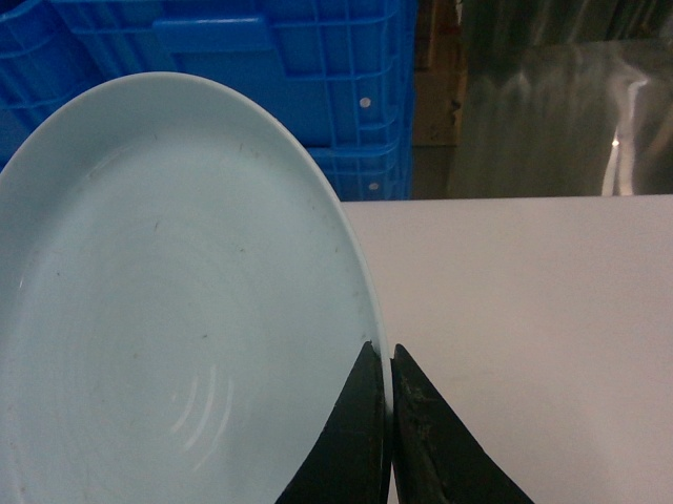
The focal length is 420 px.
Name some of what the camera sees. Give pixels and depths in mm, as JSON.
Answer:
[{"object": "blue tray", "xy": [331, 84], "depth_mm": 384}]

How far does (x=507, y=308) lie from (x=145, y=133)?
1.039 feet

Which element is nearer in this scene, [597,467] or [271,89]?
[597,467]

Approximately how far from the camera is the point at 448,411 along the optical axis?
76 millimetres

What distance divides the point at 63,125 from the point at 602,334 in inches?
14.77

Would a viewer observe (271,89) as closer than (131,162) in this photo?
No

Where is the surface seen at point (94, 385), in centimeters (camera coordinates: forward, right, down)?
(14.2, -8.5, 4.2)

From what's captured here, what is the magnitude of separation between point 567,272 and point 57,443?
38.2cm

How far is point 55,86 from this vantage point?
402mm

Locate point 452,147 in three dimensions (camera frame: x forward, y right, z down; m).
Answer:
(1.015, 0.261, -0.277)

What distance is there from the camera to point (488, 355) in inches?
13.43

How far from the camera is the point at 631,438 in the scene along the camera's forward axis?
0.291 metres

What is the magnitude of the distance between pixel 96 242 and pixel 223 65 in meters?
0.291

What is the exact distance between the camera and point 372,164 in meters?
0.443

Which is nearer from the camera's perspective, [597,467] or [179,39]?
[597,467]

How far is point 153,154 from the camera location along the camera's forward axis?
0.142 m

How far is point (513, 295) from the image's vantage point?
1.217 ft

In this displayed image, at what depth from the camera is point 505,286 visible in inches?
14.87
